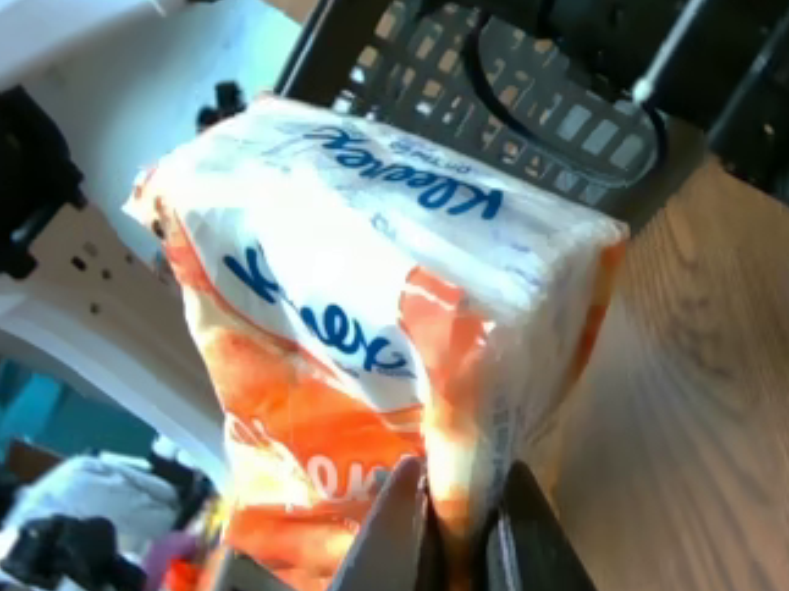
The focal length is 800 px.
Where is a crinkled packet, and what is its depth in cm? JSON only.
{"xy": [396, 279], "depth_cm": 8.8}
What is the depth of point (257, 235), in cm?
10.0
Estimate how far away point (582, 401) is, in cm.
52.6
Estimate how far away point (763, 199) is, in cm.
45.7
